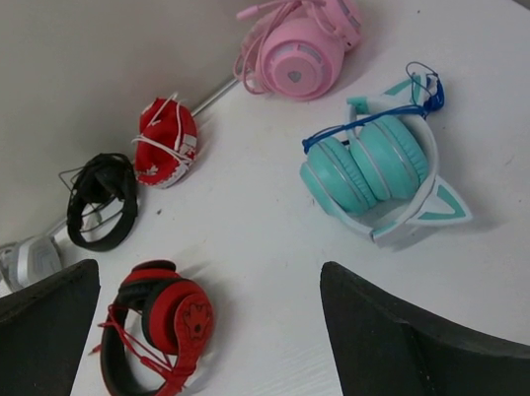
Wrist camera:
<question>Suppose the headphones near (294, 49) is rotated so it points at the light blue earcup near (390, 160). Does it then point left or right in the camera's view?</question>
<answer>right</answer>
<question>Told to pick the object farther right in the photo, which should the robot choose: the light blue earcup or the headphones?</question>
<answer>the light blue earcup</answer>
